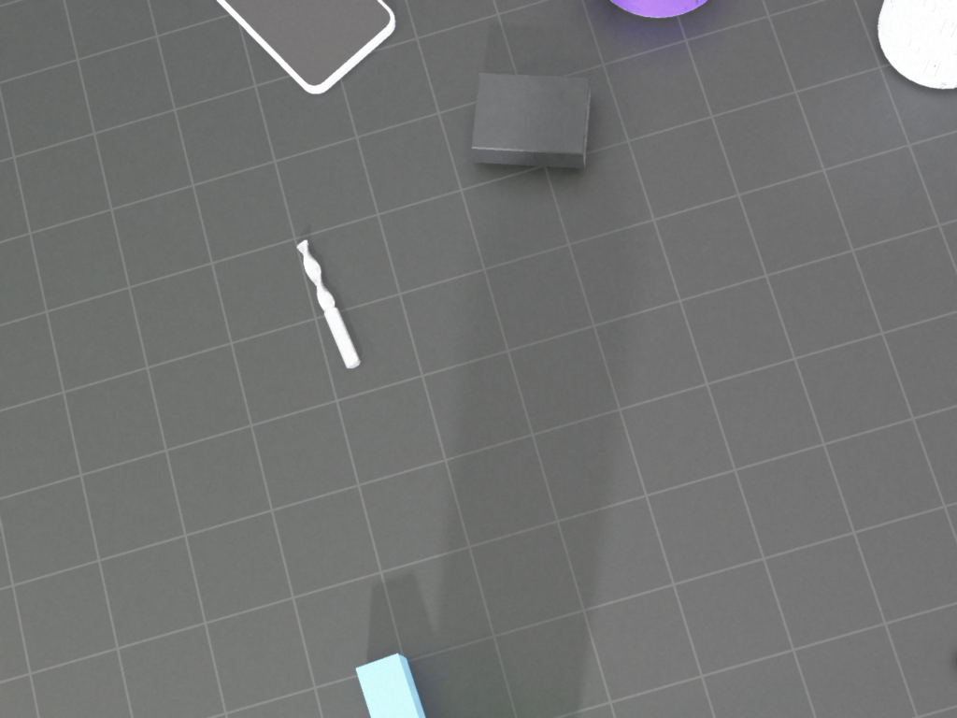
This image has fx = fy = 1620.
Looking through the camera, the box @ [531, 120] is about 92.9 centimetres away.
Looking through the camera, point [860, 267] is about 91.4 centimetres away.
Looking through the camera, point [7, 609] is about 90.9 centimetres away.
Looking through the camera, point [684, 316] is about 91.6 centimetres away.
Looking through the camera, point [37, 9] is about 100.3 centimetres away.
